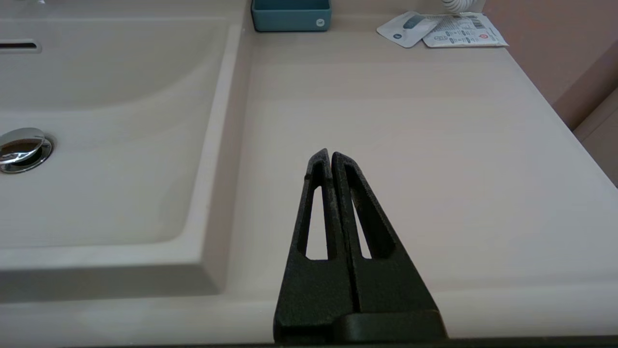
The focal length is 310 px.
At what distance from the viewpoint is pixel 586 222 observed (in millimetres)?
283

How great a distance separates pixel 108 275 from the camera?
21.3 cm

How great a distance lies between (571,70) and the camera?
640 millimetres

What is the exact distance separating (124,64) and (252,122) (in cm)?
21.5

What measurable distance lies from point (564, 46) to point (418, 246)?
0.606 m

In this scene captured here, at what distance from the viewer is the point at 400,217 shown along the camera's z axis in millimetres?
286

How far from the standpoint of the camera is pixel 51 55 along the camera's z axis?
40.6cm

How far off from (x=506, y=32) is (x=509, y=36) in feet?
0.043

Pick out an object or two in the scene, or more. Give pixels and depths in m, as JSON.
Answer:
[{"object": "bare tabletop", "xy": [411, 126], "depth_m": 0.357}]

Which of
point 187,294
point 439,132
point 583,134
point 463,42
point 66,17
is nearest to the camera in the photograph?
point 187,294

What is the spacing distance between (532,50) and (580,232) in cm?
47.6

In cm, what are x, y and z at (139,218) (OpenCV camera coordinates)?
(-18.3, 4.5, 32.8)

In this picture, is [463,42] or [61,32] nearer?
[61,32]

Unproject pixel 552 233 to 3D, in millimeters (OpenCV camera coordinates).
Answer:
(220, 52, 277)

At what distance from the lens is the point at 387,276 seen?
0.249 ft

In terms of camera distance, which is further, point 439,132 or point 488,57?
point 488,57

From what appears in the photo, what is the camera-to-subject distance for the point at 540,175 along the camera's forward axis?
1.034 feet

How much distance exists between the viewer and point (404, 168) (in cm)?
32.1
